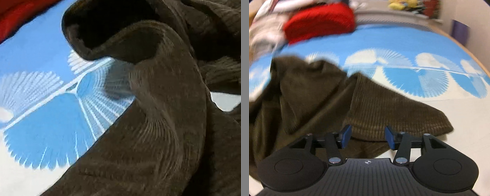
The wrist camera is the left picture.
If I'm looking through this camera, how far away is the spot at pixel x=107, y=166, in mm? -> 229 millimetres
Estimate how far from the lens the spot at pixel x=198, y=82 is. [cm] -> 20.2 centimetres
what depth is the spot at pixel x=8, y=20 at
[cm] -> 70.2 centimetres
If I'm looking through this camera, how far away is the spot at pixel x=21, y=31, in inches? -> 28.0 inches
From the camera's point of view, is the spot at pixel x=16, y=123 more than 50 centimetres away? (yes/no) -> no
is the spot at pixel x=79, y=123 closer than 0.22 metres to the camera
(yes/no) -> no
